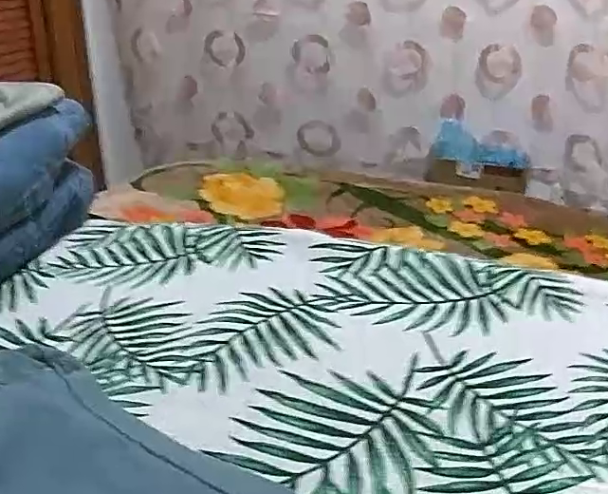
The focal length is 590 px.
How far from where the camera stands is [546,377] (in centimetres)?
29.5

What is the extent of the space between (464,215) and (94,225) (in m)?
1.072

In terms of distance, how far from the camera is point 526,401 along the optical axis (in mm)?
277

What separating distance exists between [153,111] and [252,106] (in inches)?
16.62

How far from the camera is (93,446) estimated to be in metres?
0.235

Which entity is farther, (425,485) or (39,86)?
(39,86)

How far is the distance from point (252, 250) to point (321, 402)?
17.4cm

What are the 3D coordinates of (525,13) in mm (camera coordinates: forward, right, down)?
(1905, 749, -833)

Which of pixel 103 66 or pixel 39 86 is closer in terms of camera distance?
pixel 39 86

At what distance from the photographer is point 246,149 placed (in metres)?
2.387

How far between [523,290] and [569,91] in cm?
184.5

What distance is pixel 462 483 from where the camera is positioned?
228 mm

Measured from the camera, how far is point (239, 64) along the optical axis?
225.5cm

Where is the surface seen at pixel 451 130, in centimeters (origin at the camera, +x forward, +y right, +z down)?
(210.7, 51.3, -42.5)

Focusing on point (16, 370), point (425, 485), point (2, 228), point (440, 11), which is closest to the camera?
point (425, 485)

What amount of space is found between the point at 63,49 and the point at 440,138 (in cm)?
127.1

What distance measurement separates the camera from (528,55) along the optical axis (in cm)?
195.5

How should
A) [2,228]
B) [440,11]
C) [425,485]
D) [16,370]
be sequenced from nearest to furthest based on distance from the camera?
[425,485]
[16,370]
[2,228]
[440,11]

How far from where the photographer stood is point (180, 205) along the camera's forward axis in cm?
136.9

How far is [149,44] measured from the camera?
2.304 metres

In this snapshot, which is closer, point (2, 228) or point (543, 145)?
point (2, 228)

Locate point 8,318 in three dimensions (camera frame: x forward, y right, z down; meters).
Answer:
(0.357, -0.185, 0.038)

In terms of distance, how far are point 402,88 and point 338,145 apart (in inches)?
12.90
